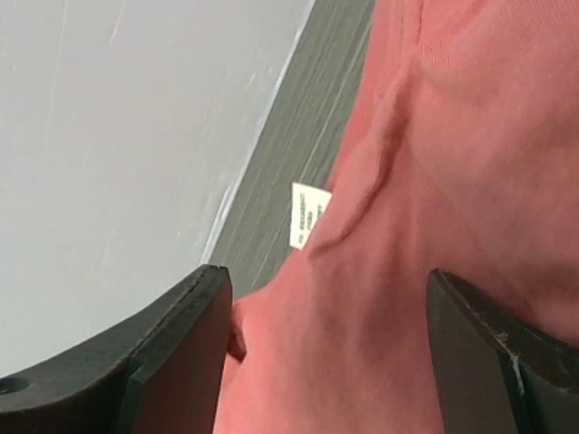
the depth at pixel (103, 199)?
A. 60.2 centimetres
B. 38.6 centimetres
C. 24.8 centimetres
C. 24.8 centimetres
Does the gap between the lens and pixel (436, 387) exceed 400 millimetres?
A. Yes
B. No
B. No
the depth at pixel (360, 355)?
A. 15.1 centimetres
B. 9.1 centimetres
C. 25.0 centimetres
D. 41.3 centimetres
A. 15.1 centimetres
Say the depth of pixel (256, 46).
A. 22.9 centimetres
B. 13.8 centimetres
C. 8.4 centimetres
A. 22.9 centimetres
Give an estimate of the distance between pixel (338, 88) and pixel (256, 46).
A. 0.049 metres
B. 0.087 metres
A. 0.049 metres
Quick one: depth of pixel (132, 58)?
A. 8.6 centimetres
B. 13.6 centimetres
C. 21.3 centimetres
C. 21.3 centimetres
